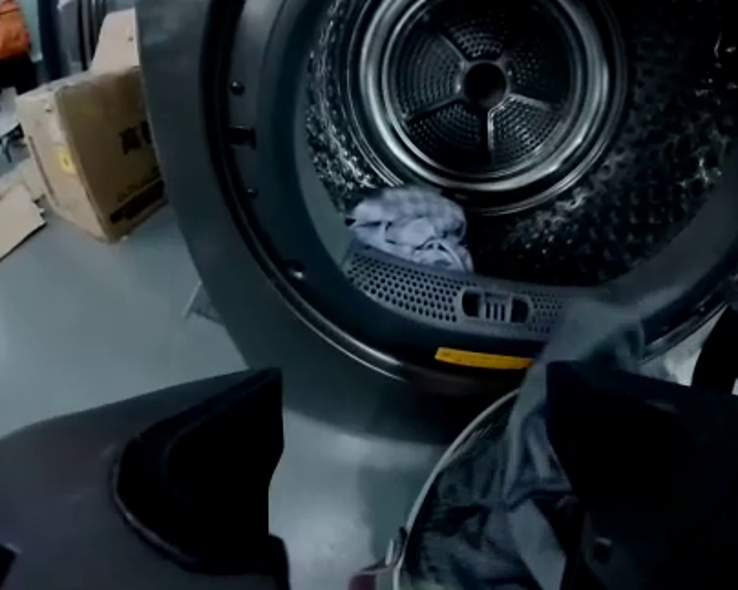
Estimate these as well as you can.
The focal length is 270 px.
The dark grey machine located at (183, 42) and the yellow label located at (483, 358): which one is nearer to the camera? the dark grey machine
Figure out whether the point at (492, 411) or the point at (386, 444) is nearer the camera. the point at (492, 411)
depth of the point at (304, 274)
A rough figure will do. 0.23m
